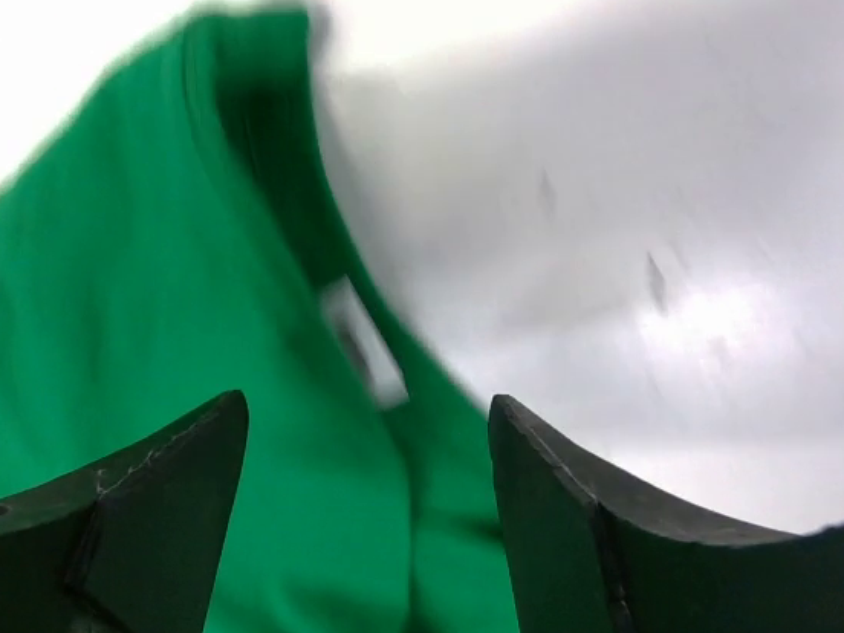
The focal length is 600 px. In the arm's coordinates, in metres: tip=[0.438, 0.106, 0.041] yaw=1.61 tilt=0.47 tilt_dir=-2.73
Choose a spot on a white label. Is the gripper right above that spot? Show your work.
White label: at (367, 343)
Spot straight below the gripper: (380, 370)
Gap right in the image ≈ -0.004 m
Gap up in the image ≈ 0.008 m
Image right, in the arm's axes = (cos(yaw), sin(yaw)) = (cos(1.61), sin(1.61)) = (-0.039, 0.999)
Image up, in the arm's axes = (-sin(yaw), cos(yaw)) = (-0.999, -0.039)
Move = gap right * image right + gap up * image up = -0.004 * (-0.039, 0.999) + 0.008 * (-0.999, -0.039) = (-0.008, -0.004) m
Goal = tip + move = (0.438, 0.106) + (-0.008, -0.004) = (0.430, 0.102) m
Distance to move = sqrt((-0.008)^2 + (-0.004)^2) = 0.009 m
Lined up (within 0.02 m)? 0.009 < 0.02, so yes
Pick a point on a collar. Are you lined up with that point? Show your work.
Collar: at (269, 136)
Spot straight below the gripper: (380, 370)
Gap right in the image ≈ -0.028 m
Gap up in the image ≈ 0.062 m
Image right, in the arm's axes = (cos(yaw), sin(yaw)) = (cos(1.61), sin(1.61)) = (-0.039, 0.999)
Image up, in the arm's axes = (-sin(yaw), cos(yaw)) = (-0.999, -0.039)
Move = gap right * image right + gap up * image up = -0.028 * (-0.039, 0.999) + 0.062 * (-0.999, -0.039) = (-0.061, -0.030) m
Goal = tip + move = (0.438, 0.106) + (-0.061, -0.030) = (0.377, 0.076) m
Distance to move = sqrt((-0.061)^2 + (-0.030)^2) = 0.068 m
Lined up (within 0.02 m)? 0.068 >= 0.02, so no
